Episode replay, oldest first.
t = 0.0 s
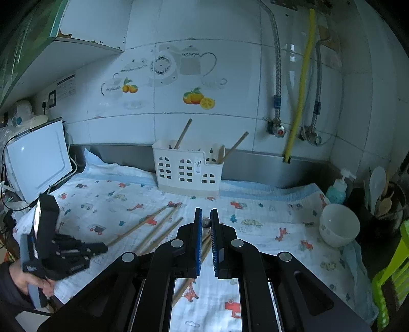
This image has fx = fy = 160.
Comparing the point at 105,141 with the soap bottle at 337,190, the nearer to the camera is the soap bottle at 337,190.
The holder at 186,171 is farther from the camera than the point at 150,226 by 8.0 cm.
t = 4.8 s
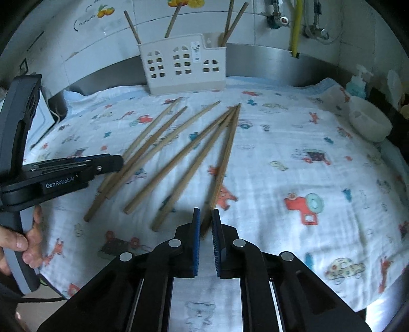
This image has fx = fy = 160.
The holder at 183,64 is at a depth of 28.1 cm.
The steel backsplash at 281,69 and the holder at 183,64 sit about 28.8 cm from each other.
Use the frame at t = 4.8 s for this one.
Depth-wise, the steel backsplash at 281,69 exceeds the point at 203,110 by 9.0 cm.
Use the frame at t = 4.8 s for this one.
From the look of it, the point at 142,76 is 37.8 cm from the camera.
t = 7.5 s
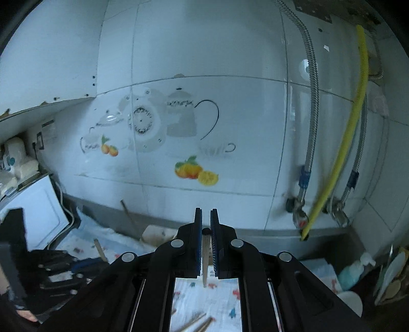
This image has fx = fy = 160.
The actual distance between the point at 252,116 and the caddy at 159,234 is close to 34.4 cm.
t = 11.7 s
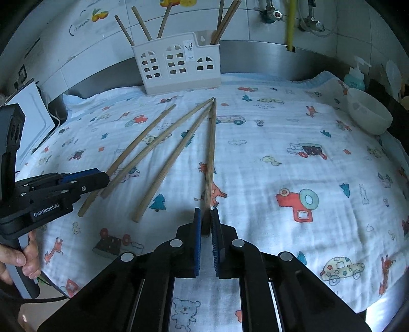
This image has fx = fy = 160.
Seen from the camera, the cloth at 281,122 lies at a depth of 20.7 cm.
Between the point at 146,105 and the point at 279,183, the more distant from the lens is the point at 146,105.
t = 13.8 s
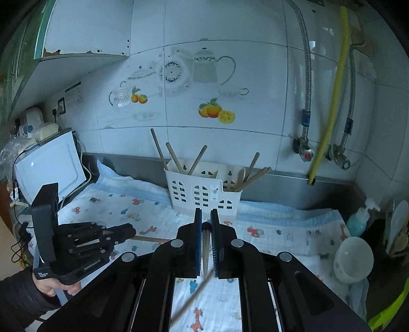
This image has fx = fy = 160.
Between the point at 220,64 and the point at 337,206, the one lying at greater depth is the point at 337,206.
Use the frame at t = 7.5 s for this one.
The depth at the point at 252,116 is 27.8 cm.
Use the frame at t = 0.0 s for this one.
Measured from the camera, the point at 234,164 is 50.2 cm away.
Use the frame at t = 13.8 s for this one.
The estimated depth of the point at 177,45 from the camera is 31.9 cm.
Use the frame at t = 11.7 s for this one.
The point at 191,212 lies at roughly 13.4 cm from the camera.
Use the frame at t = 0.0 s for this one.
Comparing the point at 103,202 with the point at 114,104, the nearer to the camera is the point at 103,202.
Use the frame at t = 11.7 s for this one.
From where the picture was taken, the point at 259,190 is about 14.0 cm away.
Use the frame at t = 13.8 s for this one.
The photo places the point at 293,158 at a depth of 40.2 cm.
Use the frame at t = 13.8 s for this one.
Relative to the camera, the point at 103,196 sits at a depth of 50.0 cm.
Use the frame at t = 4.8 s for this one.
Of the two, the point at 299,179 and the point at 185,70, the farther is the point at 185,70.
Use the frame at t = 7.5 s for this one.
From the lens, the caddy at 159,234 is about 36.1 cm away.
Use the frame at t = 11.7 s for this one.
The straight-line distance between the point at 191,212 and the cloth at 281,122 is 18.3 cm.
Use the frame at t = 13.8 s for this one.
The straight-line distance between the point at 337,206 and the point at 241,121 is 45.0 cm.
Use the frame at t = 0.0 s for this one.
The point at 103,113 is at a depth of 49.0 cm.
